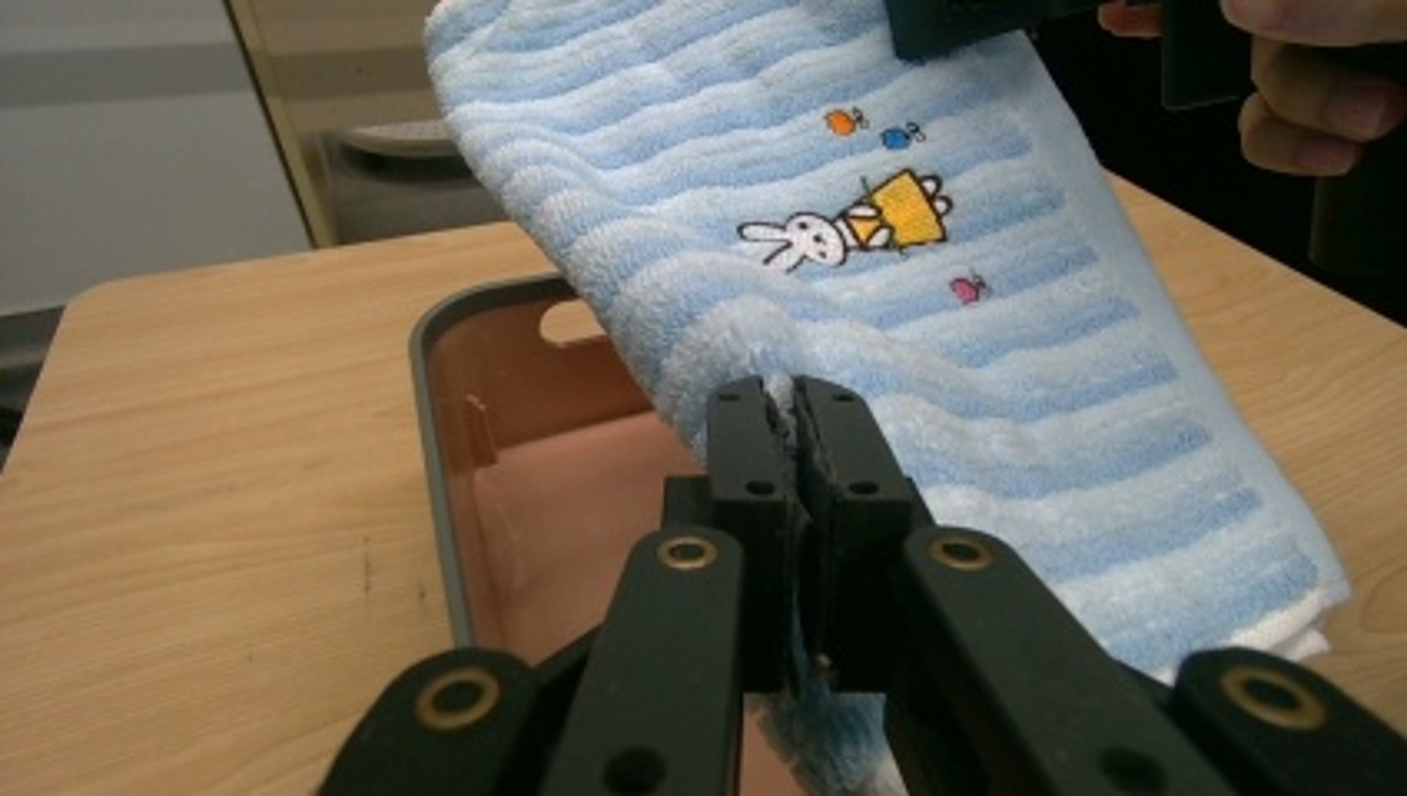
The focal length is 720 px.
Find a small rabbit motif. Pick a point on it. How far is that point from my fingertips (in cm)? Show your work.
Where the fingertips would meet: at (769, 439), depth ≈ 11.2 cm
Small rabbit motif: at (890, 220), depth ≈ 18.4 cm
Ahead = object depth − fingertip depth = 18.4 − 11.2 = 7.2 cm
Right of the fingertips ≈ 3.8 cm
Down from the fingertips ≈ -5.2 cm
Straight-line distance = √(ahead² + right² + down²) = √(7.2² + 3.8² + (-5.2)²) = 9.7 cm
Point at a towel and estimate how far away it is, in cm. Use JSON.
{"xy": [814, 207], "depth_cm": 18.6}
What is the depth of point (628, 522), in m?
0.322
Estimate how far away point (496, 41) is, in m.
0.206
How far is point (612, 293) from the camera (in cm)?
14.4
